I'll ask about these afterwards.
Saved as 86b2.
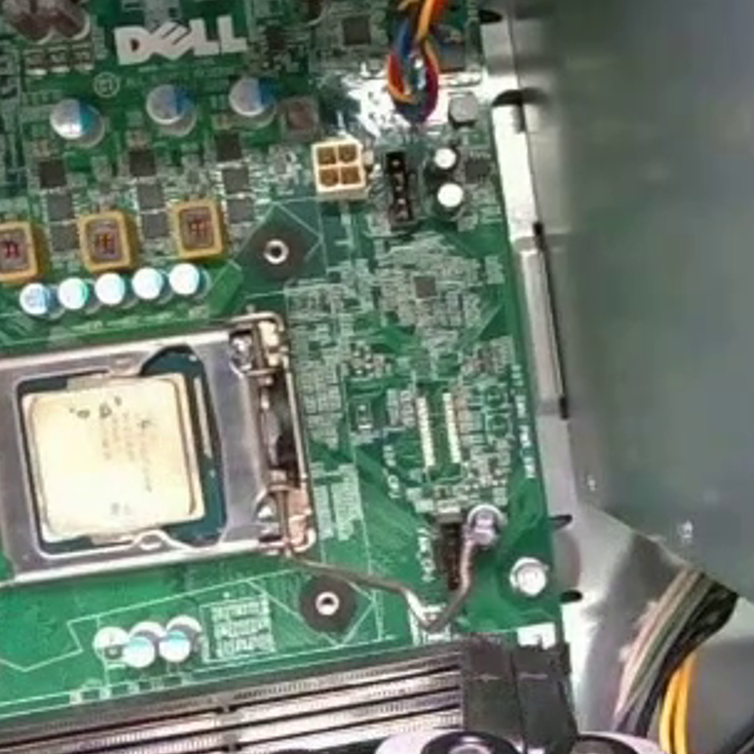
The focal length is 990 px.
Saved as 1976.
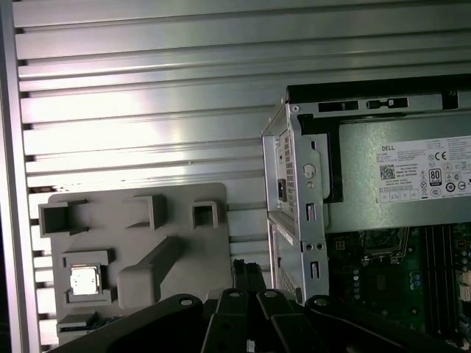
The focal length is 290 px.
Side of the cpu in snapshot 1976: left.
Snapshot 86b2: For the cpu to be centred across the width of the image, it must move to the right.
